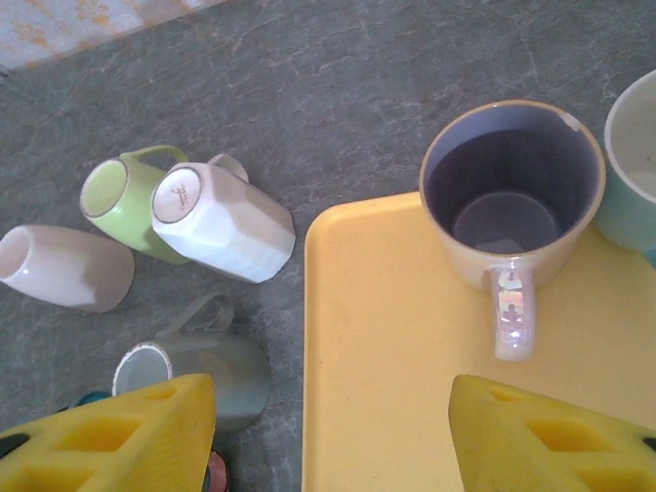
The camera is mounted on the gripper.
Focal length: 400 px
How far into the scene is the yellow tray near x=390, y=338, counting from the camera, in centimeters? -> 31cm
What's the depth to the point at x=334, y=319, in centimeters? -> 33cm
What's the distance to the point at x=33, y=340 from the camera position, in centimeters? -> 47cm
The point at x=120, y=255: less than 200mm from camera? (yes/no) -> No
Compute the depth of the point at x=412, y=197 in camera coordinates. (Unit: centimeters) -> 33cm
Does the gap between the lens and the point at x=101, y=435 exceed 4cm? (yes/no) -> Yes
